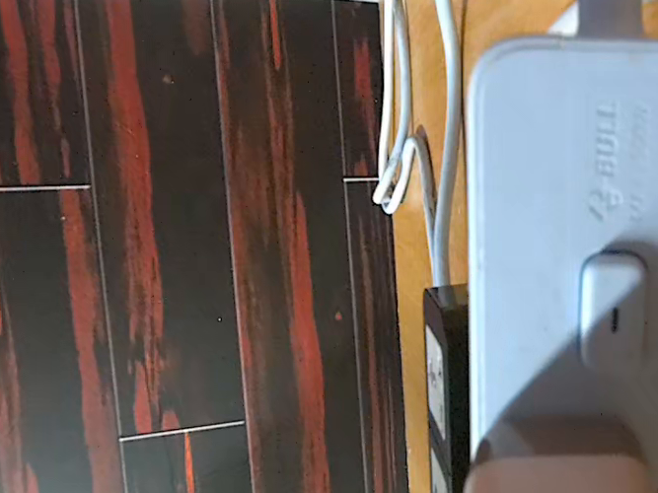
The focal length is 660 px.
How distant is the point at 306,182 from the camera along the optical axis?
72.3 cm

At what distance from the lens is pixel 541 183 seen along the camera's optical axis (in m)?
0.09

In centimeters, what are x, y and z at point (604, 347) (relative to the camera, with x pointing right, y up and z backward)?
(3.8, -1.3, -8.6)

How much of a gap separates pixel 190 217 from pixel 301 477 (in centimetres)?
27.4

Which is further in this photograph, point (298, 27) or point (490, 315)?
point (298, 27)

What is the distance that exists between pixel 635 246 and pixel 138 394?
2.282 feet

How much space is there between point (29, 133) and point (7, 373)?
0.20 meters

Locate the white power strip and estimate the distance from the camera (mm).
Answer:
[613,172], 82 mm

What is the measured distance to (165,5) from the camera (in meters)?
0.71

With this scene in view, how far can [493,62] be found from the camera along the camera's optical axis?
8.4 centimetres

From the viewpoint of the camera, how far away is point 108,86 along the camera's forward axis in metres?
0.72

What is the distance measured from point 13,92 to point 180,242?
0.18 m

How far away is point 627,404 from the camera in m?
0.09

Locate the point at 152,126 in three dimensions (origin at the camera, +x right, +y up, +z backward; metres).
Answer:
(-0.151, 0.105, -0.719)

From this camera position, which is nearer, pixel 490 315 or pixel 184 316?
pixel 490 315

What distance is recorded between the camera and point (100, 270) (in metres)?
0.72

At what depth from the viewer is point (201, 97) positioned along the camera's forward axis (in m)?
0.72

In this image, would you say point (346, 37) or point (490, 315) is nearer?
point (490, 315)
